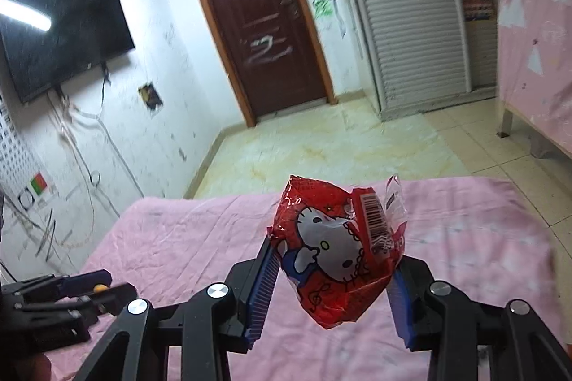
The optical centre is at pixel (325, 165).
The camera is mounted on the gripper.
Q: xyz of the red wrapper relative to the camera, in centimeters, axes x right, y down, z forward.
A: (0.5, 2.8, 10.2)
